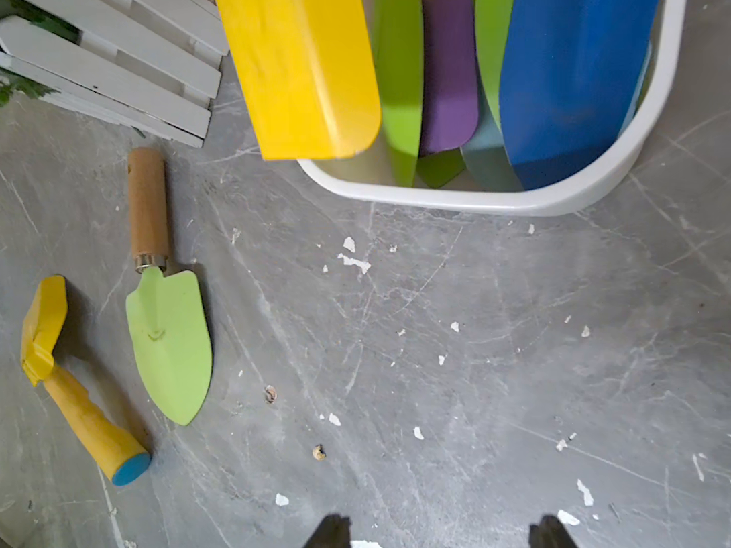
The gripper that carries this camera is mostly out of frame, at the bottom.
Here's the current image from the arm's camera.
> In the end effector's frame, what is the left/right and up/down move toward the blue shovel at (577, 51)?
Right: 5.7 cm; up: 8.4 cm
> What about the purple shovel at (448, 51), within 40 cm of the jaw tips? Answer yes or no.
Yes
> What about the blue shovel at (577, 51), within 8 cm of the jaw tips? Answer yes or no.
No
